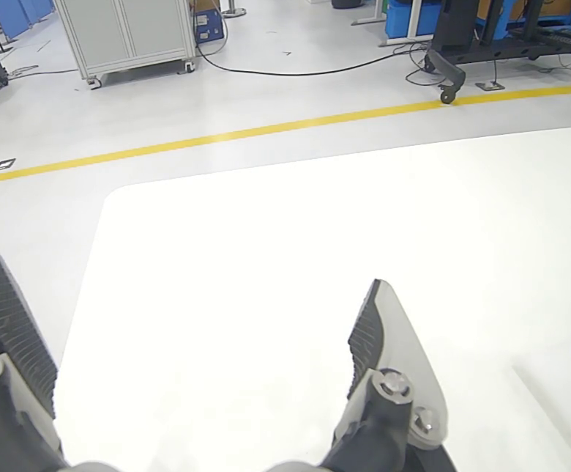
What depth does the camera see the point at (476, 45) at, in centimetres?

233.1 centimetres.

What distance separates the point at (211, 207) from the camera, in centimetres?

40.4 centimetres.

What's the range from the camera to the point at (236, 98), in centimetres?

238.9 centimetres.

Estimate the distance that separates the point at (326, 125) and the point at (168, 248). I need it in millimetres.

1833 millimetres.

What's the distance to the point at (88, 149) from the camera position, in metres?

1.995 metres.

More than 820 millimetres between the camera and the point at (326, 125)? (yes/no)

Yes.

